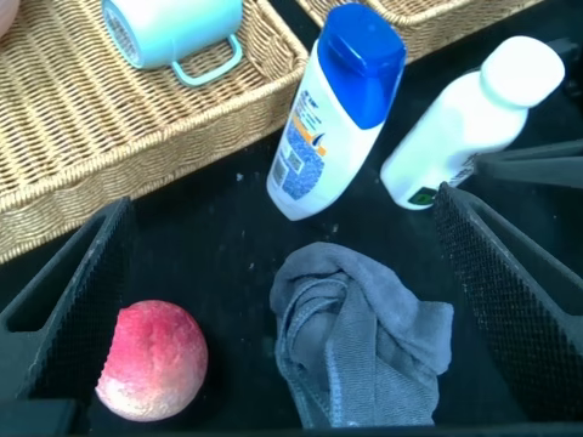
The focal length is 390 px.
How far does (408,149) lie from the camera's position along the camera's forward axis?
31.8 cm

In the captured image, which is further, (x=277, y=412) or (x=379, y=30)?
(x=277, y=412)

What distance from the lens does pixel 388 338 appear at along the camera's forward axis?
0.828 feet

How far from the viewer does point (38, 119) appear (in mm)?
298

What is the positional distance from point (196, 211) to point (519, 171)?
22.1cm

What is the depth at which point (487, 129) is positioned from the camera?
0.261m

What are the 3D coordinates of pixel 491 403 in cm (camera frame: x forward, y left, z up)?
(30.1, -14.5, -13.5)

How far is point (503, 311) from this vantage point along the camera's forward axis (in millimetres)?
91

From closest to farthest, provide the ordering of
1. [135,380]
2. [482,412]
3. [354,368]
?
[135,380]
[354,368]
[482,412]

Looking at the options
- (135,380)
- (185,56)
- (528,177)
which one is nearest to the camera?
(135,380)

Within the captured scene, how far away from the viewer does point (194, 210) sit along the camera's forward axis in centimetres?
30.7

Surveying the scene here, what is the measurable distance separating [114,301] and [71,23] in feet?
1.165

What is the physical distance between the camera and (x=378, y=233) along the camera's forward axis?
340 mm

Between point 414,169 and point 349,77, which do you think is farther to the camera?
point 414,169

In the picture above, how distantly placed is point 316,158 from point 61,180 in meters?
0.156

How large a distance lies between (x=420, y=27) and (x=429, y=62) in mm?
73

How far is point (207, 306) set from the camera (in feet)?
0.916

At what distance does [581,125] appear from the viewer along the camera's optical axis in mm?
455

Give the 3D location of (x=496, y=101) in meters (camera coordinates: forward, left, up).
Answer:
(0.249, -0.123, 0.071)

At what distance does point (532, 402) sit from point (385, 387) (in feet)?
0.492

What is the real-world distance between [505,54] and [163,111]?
253 mm

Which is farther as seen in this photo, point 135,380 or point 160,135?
point 160,135

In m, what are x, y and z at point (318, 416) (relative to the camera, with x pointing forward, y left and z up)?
(0.244, -0.016, -0.122)
